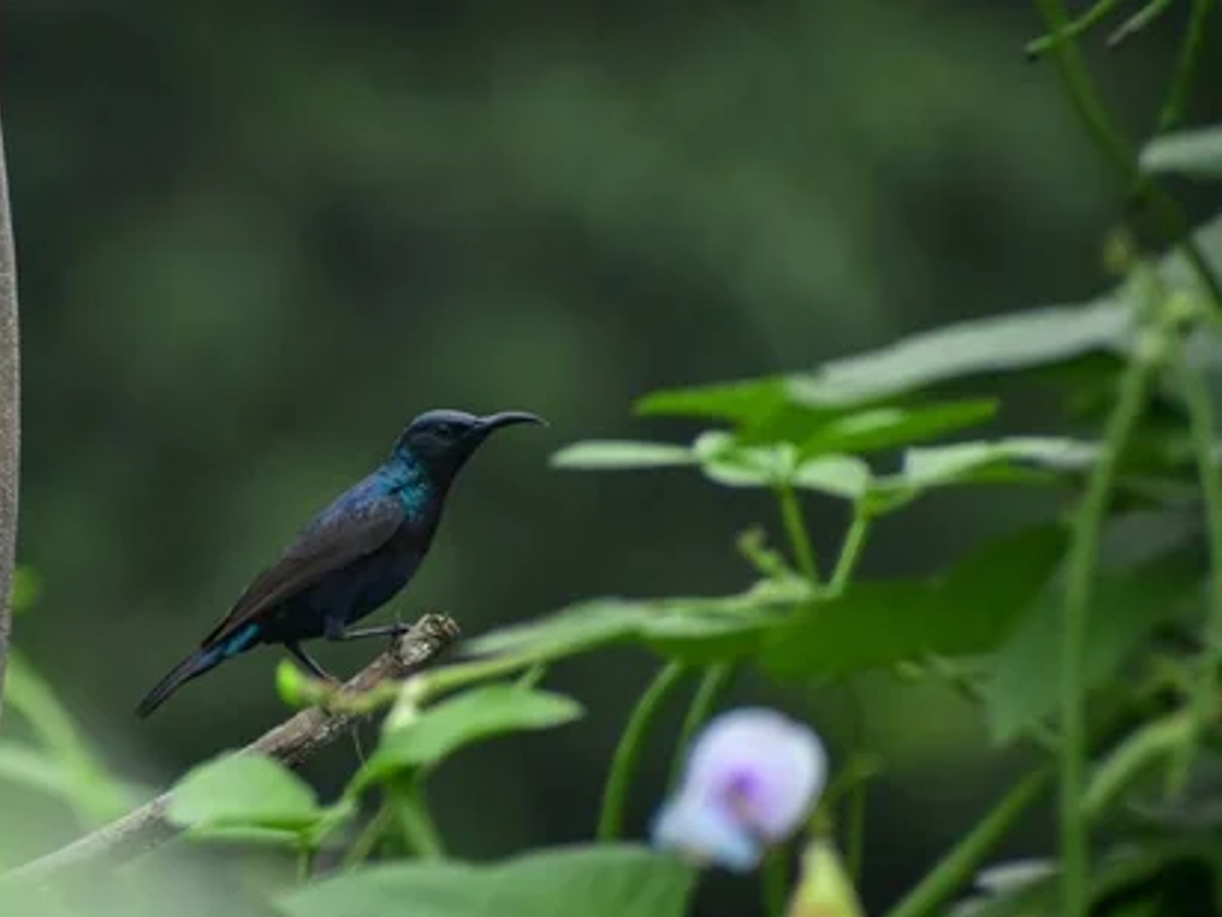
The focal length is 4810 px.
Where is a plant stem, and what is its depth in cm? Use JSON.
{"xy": [1075, 767], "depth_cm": 87.2}
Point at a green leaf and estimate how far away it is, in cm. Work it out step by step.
Pixel: (517, 909)
Edge pixels: (280, 903), (683, 912)
Span in the image = √((683 - 280)² + (912 - 903)²) = 403 px
Real span ≈ 7.6 cm
Depth = focal length × real span / span in the image = 4810 × 7.6 / 403 = 90.7 cm
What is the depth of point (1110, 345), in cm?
89.6
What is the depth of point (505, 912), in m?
0.901
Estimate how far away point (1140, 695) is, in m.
0.909
